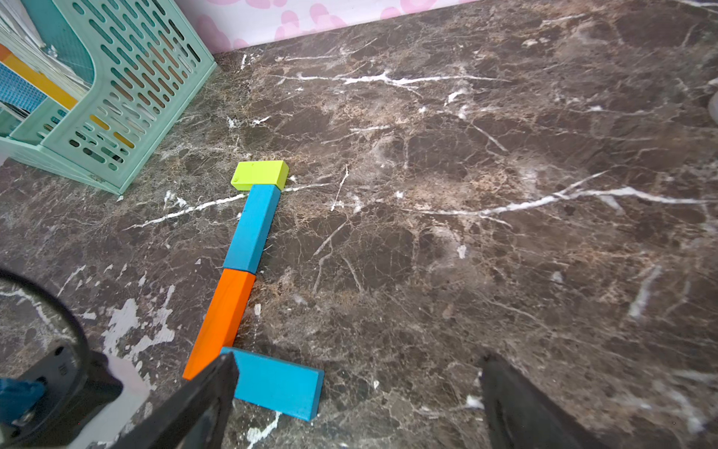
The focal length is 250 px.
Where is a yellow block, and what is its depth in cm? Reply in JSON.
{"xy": [263, 172], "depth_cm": 28.5}
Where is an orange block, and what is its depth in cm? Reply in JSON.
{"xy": [220, 326], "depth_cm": 22.0}
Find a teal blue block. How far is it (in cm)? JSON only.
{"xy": [280, 385], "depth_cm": 18.9}
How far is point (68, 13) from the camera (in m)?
0.277
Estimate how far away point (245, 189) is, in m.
0.296
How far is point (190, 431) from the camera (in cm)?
7.1
